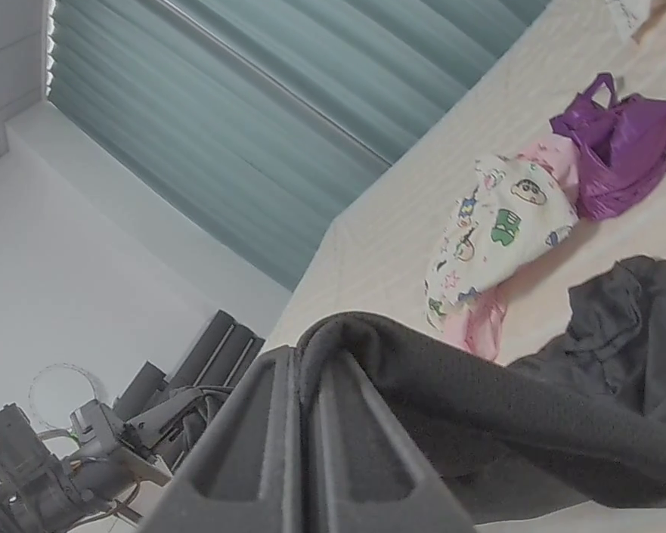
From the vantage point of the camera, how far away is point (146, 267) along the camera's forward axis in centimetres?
294.6

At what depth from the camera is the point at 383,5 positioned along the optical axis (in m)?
1.427

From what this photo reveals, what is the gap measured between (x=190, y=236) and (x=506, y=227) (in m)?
2.846

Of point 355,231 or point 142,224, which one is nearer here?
point 355,231

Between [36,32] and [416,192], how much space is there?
9.689ft

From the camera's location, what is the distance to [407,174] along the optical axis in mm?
1393

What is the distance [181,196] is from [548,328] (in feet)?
9.548

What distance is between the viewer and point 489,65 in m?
1.493

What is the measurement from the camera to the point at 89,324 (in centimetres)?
269.7

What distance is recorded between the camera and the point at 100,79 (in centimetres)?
229.8

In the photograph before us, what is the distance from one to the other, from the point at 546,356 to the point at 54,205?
11.673ft

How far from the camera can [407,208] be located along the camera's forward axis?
1.183 meters

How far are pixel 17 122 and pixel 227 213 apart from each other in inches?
78.88

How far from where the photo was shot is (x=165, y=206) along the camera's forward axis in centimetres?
297.5

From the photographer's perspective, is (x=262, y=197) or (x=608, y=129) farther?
(x=262, y=197)

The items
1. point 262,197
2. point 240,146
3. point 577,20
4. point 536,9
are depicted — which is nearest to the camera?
point 577,20

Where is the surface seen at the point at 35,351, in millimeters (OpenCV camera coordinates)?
(-2093, 742, 2424)

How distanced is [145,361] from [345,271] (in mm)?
1891

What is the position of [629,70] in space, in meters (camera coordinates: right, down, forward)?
(0.505, -0.283, 0.508)

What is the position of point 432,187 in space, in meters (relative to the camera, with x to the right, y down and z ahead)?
(0.289, -0.217, 1.099)

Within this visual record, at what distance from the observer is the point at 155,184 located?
292.4 centimetres

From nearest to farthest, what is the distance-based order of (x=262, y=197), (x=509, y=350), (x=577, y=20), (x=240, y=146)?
(x=509, y=350)
(x=577, y=20)
(x=240, y=146)
(x=262, y=197)

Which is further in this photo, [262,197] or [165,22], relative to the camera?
[262,197]
